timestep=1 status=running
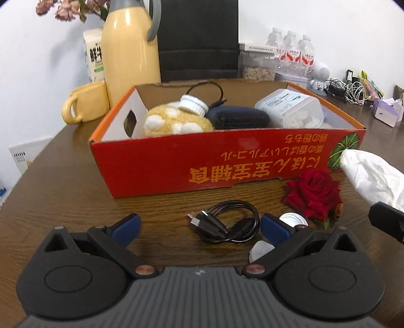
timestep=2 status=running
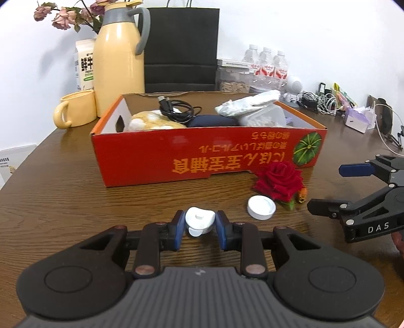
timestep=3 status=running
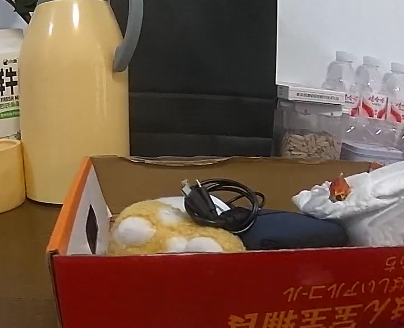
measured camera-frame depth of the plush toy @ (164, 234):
25.6 centimeters
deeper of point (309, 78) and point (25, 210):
point (309, 78)
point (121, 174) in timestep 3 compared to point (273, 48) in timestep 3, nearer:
point (121, 174) in timestep 3
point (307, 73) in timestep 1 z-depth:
55.6 centimeters
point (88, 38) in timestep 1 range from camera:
34.7 centimeters
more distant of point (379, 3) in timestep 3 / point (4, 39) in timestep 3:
point (379, 3) in timestep 3
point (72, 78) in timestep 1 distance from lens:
54.7 centimeters
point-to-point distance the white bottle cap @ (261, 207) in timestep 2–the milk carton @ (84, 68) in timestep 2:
55.7 centimeters
